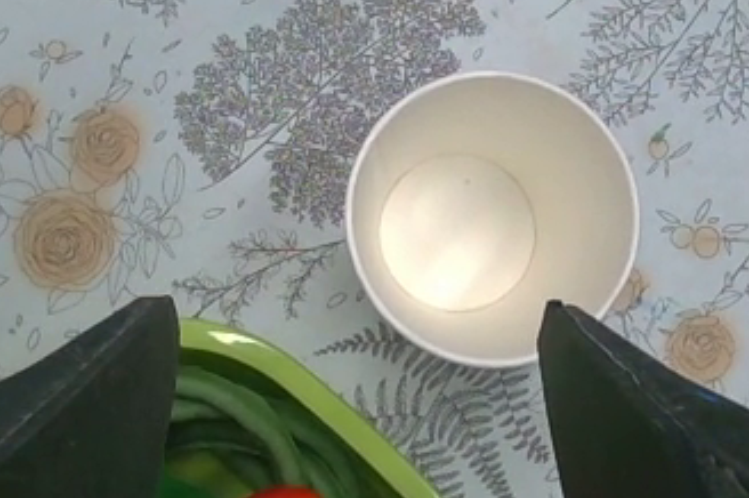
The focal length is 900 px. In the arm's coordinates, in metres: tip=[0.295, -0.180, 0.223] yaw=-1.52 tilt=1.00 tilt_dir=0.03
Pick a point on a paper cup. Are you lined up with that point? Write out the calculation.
Paper cup: at (492, 193)
Going straight down, the gripper lands at: (344, 325)
Gap right in the image: about 0.058 m
Gap up in the image: about 0.051 m
Image right, in the arm's axes = (cos(yaw), sin(yaw)) = (cos(-1.52), sin(-1.52)) = (0.051, -0.999)
Image up, in the arm's axes = (-sin(yaw), cos(yaw)) = (0.999, 0.051)
Move = gap right * image right + gap up * image up = 0.058 * (0.051, -0.999) + 0.051 * (0.999, 0.051) = (0.054, -0.055) m
Target = tip + move = (0.295, -0.180) + (0.054, -0.055) = (0.349, -0.235) m
Length of the move = sqrt(0.054^2 + (-0.055)^2) = 0.077 m
Lined up (within 0.02 m)? 0.077 >= 0.02, so no
